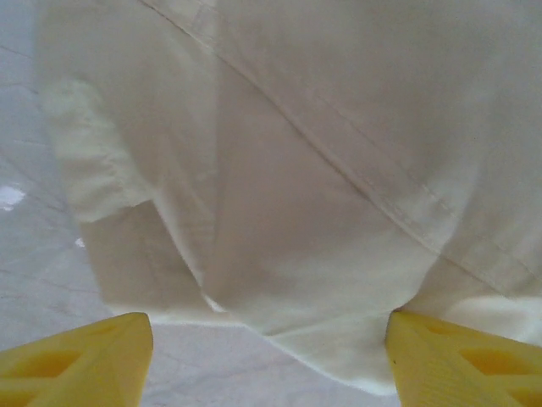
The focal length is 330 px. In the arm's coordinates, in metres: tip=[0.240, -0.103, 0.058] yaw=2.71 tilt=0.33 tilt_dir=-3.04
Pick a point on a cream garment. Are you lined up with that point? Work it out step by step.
Cream garment: pixel (307, 169)
Where the gripper would land: (268, 330)
Error right in the image ≈ 0.011 m
Error up in the image ≈ 0.045 m
Image right, in the arm's axes = (cos(yaw), sin(yaw)) = (cos(2.71), sin(2.71)) = (-0.908, 0.418)
Image up, in the arm's axes = (-sin(yaw), cos(yaw)) = (-0.418, -0.908)
Move = error right * image right + error up * image up = 0.011 * (-0.908, 0.418) + 0.045 * (-0.418, -0.908) = (-0.029, -0.036) m
Goal = tip + move = (0.240, -0.103) + (-0.029, -0.036) = (0.211, -0.139) m
Distance to move = sqrt((-0.029)^2 + (-0.036)^2) = 0.046 m
Lined up (within 0.02 m)? 0.046 >= 0.02, so no
